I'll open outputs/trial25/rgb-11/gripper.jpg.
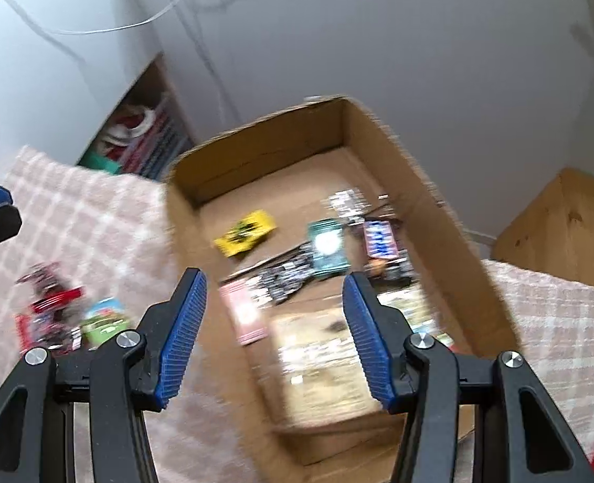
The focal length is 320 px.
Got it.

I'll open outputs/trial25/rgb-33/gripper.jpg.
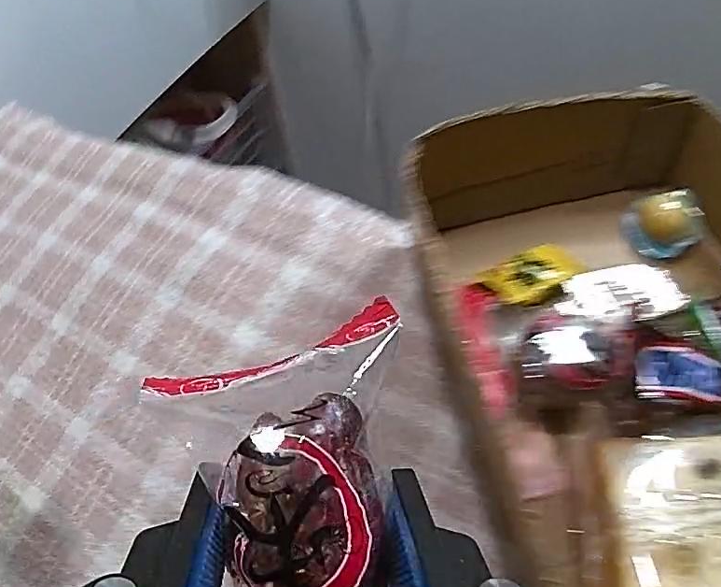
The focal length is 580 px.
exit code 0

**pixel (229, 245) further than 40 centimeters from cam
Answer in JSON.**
{"answer": false}

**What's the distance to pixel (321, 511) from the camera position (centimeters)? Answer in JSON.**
{"answer_cm": 9.6}

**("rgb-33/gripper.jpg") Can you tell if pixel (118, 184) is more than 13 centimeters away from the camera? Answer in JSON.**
{"answer": true}

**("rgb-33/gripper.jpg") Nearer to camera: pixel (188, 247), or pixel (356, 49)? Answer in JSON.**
{"answer": "pixel (188, 247)"}

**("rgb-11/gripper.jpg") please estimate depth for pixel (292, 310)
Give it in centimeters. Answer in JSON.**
{"answer_cm": 24.1}

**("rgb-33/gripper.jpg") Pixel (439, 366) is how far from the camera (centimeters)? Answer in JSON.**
{"answer_cm": 23.3}

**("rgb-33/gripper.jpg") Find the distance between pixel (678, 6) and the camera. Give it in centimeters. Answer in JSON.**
{"answer_cm": 43.8}

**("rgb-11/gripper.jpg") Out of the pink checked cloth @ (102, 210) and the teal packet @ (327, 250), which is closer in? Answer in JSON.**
{"answer": "teal packet"}

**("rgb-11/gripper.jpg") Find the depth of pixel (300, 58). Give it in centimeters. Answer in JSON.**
{"answer_cm": 53.8}

